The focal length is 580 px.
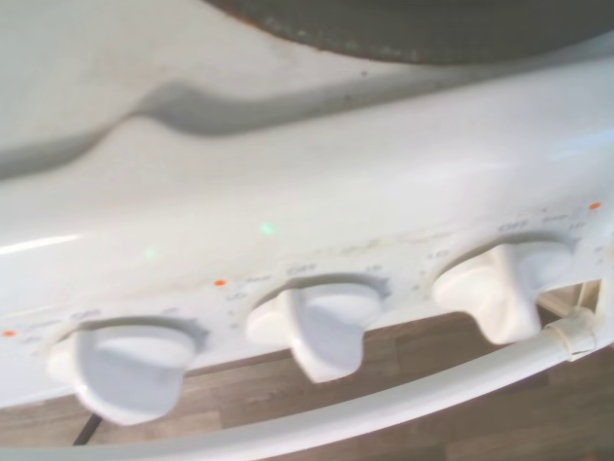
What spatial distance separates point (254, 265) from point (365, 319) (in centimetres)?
5.4

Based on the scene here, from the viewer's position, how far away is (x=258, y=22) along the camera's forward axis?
0.17 metres

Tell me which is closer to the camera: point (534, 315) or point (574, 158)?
point (574, 158)

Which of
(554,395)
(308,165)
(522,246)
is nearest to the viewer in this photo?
(308,165)

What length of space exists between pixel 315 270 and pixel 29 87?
100 millimetres

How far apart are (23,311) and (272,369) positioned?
0.91 m

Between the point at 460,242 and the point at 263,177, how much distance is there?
75mm

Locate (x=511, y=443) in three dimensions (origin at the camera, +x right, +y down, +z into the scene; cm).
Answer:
(36.9, 38.3, 105.3)

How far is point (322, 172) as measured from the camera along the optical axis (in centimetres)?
15.6

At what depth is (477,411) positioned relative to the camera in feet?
3.45

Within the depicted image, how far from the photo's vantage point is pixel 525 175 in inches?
6.51

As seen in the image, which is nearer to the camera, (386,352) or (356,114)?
(356,114)

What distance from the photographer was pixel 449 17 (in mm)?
162

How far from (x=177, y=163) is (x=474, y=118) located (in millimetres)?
81

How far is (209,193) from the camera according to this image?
0.15m

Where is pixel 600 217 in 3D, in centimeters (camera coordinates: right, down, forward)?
(9.8, -0.4, 19.5)

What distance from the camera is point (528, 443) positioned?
1.05 m

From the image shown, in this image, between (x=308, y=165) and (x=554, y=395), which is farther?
(x=554, y=395)

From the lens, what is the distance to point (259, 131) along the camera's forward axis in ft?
0.52

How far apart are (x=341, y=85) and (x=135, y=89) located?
2.31 inches

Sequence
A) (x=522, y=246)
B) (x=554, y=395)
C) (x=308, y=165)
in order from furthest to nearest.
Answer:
(x=554, y=395), (x=522, y=246), (x=308, y=165)

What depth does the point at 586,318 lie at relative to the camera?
0.30 meters

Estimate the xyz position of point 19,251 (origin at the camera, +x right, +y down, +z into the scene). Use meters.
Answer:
(-0.076, 0.006, 0.158)
